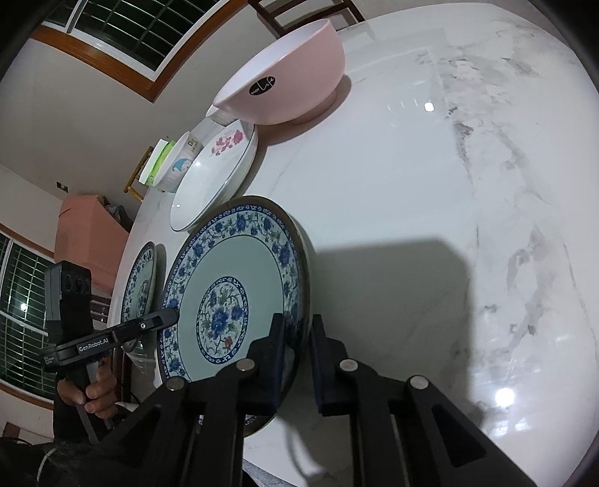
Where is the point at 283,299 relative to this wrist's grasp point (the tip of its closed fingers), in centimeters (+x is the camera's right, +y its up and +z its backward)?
(-0.8, 1.2, -0.8)

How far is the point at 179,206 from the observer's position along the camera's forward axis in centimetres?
29.6

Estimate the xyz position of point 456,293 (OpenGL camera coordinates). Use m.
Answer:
(0.076, -0.016, -0.089)

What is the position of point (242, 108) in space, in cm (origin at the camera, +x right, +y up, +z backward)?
(-4.7, 13.4, -16.9)

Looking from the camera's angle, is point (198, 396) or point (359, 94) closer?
point (198, 396)

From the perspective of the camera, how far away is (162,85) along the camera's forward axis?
859 mm

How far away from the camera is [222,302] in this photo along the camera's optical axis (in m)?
0.18

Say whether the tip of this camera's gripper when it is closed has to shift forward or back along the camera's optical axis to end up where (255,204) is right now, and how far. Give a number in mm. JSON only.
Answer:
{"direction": "forward", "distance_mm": 41}

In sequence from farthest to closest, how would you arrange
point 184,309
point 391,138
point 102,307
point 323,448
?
point 102,307 → point 184,309 → point 391,138 → point 323,448

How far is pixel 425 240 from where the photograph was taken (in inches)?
4.23

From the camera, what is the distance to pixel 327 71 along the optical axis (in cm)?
14.5

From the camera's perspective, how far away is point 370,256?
12.5 cm

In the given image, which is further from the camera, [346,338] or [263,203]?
[263,203]

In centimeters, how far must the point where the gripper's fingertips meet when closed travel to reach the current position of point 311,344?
3.1

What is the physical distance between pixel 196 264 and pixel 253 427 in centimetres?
16.7

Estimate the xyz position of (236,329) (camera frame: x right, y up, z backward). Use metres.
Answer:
(-0.045, -0.053, -0.163)

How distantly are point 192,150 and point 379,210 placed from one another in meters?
0.32

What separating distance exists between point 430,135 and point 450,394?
0.514ft

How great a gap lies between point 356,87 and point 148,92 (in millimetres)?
1421

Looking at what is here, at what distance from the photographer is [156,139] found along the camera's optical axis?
1.25 meters

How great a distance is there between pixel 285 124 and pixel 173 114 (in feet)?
4.41

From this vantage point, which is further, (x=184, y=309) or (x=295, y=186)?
(x=184, y=309)

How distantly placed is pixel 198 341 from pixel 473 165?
250 millimetres

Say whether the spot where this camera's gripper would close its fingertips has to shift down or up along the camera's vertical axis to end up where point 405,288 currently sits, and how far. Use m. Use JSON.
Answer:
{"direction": "up", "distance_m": 0.022}

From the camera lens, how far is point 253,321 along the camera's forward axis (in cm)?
15.4

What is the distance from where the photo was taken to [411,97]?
0.14 metres

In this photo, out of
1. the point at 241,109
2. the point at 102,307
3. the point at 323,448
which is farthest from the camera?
the point at 102,307
